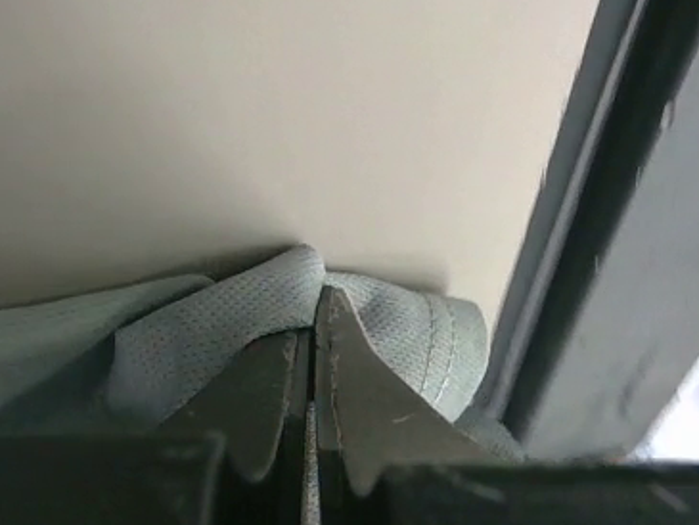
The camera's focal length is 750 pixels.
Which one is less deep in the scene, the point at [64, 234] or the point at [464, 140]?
The point at [64, 234]

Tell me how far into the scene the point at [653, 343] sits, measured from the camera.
Roughly 32 centimeters

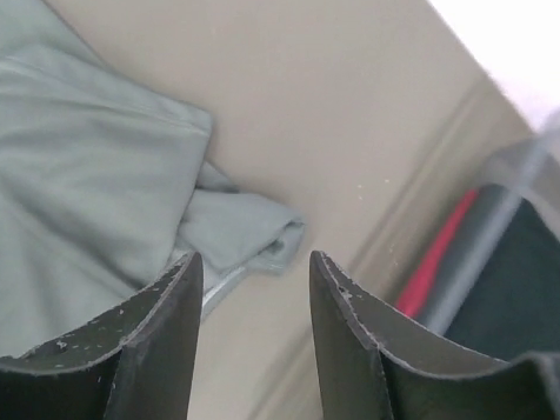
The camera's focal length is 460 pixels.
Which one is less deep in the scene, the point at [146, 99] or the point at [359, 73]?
The point at [146, 99]

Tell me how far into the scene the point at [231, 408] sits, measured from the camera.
Roughly 33 centimeters

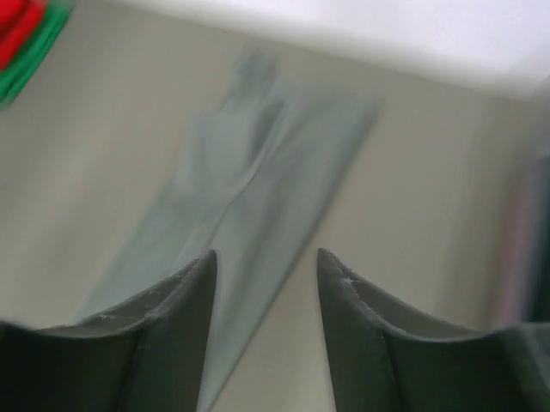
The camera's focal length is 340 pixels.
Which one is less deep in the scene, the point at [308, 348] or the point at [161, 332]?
The point at [161, 332]

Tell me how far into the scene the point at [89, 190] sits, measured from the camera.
Roughly 43 centimeters

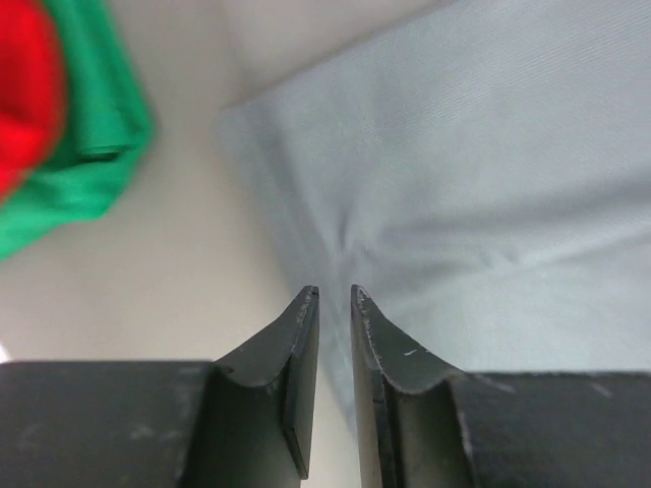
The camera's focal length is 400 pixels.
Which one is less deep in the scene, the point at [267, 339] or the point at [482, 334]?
The point at [267, 339]

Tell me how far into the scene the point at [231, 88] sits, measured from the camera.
Roughly 18 centimeters

